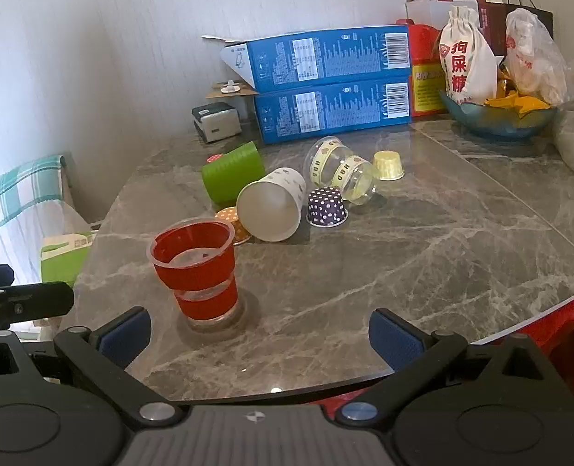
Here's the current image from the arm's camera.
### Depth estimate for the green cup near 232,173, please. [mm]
~432 mm

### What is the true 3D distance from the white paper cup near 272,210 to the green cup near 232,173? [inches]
~4.3 in

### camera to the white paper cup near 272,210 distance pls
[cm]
~35.3 cm

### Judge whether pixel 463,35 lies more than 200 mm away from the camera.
Yes

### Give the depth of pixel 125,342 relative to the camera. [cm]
~10.1 cm

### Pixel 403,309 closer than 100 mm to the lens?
No

